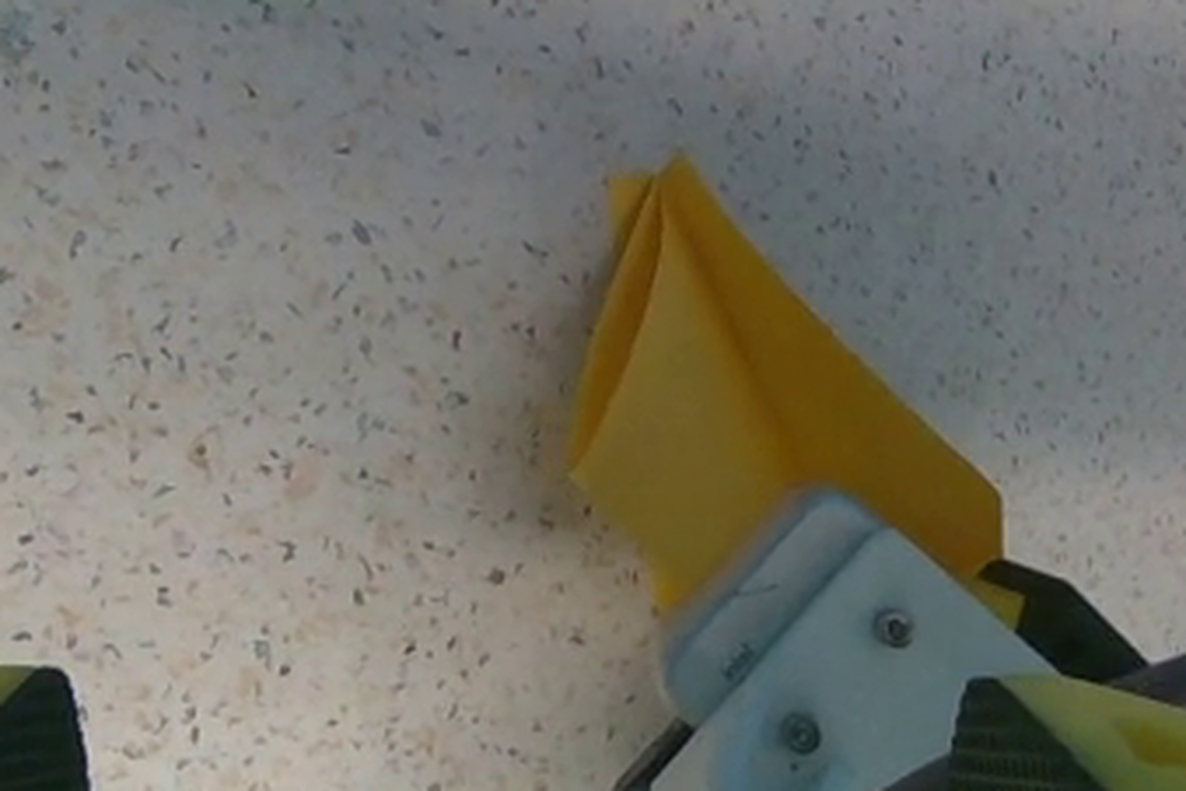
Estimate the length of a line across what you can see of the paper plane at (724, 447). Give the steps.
Real size ≈ 6.0 cm
Endpoints: (631, 536), (839, 339)
Apparent size = √((839 − 631)² + (536 − 339)²) = 286 px
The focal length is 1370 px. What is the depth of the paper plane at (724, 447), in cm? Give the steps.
Depth = focal length × real size ÷ apparent size = 1370 × 6.0 ÷ 286 = 28.7 cm
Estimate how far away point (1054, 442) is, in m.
0.372
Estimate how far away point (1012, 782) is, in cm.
8.3
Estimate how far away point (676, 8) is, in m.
0.310
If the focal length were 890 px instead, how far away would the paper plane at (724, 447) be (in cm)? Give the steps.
Depth = focal length × real size ÷ apparent size = 890 × 6.0 ÷ 286 = 18.7 cm
